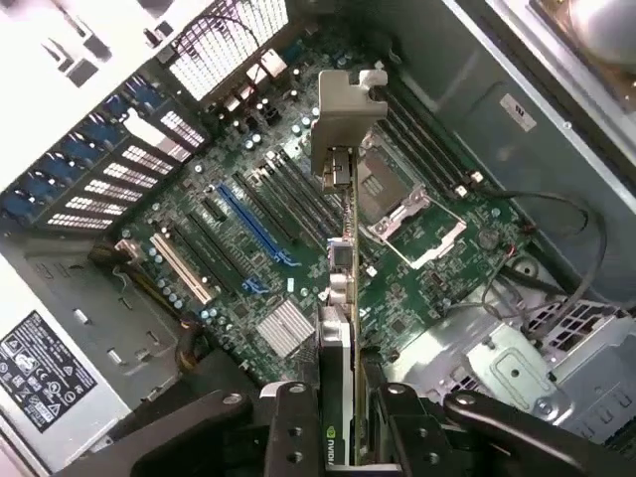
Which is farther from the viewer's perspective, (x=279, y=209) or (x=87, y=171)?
(x=279, y=209)

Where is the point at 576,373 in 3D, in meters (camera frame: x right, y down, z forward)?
(0.203, 0.101, 0.302)

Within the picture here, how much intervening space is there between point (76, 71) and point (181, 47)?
188 mm

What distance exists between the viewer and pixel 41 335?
25.8 centimetres

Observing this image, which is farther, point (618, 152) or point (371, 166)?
point (371, 166)

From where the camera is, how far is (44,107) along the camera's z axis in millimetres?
433

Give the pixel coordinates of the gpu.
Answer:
[343, 264]

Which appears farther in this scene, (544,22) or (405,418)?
(544,22)

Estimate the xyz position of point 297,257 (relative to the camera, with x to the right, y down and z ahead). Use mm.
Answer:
(-20, 15, 396)

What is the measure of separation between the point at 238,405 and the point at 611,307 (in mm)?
344

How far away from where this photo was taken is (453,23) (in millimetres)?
265

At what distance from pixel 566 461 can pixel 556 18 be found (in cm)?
25.2

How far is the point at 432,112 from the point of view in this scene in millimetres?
390

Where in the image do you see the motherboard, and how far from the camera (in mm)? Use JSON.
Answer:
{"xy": [229, 268], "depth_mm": 399}

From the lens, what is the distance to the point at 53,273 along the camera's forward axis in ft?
0.954

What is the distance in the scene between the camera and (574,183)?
11.03 inches

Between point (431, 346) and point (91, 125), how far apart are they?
0.353 meters

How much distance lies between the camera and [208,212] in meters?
0.395

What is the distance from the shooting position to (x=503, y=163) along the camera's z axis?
35.0 cm
